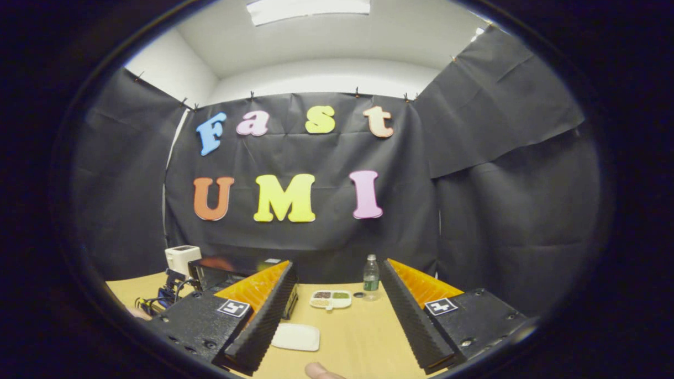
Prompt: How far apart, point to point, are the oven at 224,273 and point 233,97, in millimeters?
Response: 1722

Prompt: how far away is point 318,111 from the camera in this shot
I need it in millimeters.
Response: 1169

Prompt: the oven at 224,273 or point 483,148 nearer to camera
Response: oven at 224,273

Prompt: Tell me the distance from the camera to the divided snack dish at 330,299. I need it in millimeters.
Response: 586

